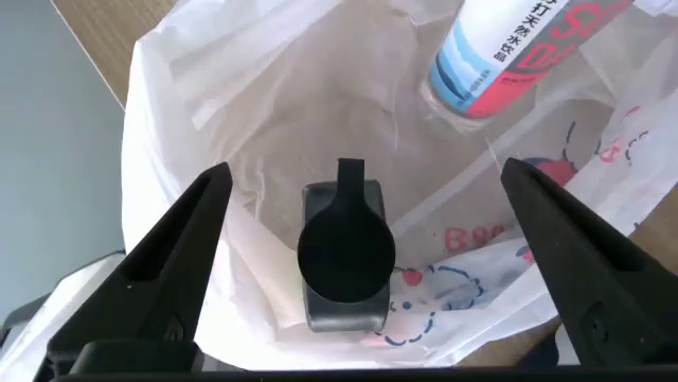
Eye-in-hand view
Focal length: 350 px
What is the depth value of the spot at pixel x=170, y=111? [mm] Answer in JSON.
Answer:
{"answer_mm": 157}
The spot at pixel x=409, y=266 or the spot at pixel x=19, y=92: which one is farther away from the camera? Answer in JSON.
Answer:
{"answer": "spot at pixel x=19, y=92"}
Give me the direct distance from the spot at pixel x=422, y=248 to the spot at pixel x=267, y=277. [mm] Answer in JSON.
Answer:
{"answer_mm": 118}
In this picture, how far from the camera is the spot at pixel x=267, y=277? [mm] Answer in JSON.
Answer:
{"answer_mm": 179}
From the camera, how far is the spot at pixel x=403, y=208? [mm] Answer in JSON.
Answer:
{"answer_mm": 252}
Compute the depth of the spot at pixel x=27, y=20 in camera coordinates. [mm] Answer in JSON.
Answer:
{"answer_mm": 889}
